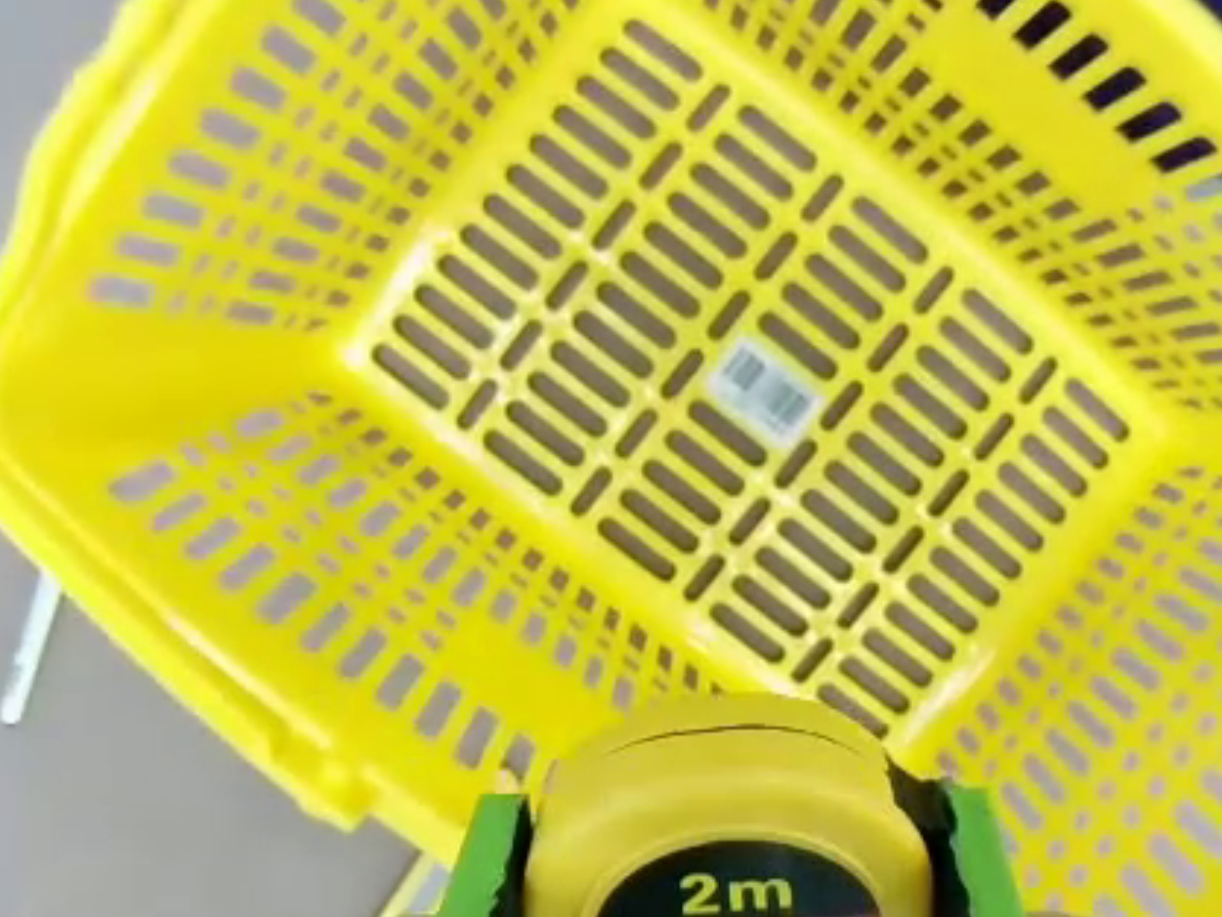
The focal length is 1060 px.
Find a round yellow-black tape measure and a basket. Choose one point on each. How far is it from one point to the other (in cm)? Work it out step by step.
Round yellow-black tape measure: pixel (728, 892), depth ≈ 12.2 cm
Basket: pixel (637, 241), depth ≈ 37.7 cm
Difference in the image plane ≈ 14.8 cm
Depth difference = 37.7 - 12.2 = 25.5 cm
Total distance = √(difference in the image plane² + depth difference²) = √(14.8² + 25.5²) = 29.5 cm
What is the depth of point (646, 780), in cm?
12.3
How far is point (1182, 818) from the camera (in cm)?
28.6
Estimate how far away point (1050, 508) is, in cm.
40.5
